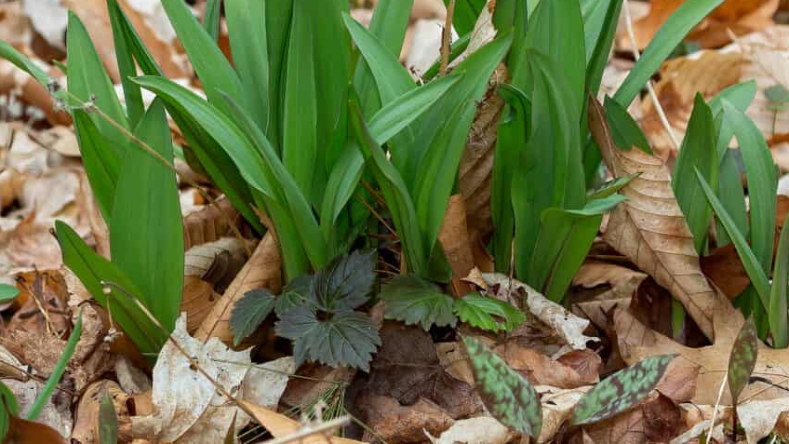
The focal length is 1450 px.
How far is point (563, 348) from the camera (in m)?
0.836
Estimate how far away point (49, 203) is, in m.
1.102
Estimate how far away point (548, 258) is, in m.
0.821
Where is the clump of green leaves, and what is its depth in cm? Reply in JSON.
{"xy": [319, 313], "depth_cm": 80.1}
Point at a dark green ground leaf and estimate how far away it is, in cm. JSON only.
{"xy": [330, 337], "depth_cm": 77.7}
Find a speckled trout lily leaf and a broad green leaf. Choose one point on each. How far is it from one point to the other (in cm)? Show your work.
Speckled trout lily leaf: at (621, 391), depth ≈ 75.1 cm
Broad green leaf: at (150, 218), depth ≈ 78.4 cm
Offset across the image ≈ 26.5 cm
Depth offset = 78.4 − 75.1 = 3.3 cm
Distance = √(offset across the image² + depth offset²) = √(26.5² + 3.3²) = 26.7 cm
